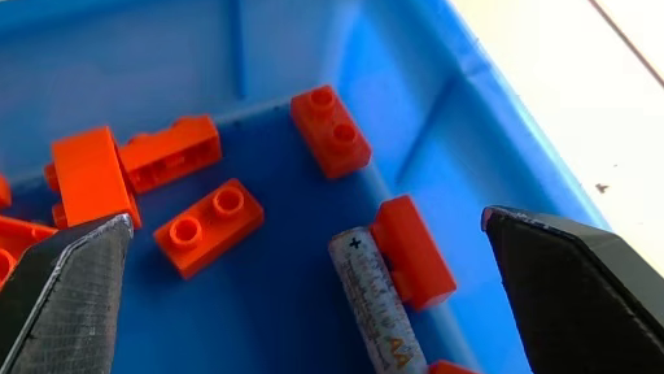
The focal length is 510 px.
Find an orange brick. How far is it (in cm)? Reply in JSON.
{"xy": [227, 214], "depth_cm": 15.0}
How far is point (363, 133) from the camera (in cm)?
17.1
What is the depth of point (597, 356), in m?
0.069
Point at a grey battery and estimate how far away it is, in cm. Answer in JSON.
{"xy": [392, 344], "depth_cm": 13.2}
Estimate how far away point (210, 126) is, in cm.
16.5
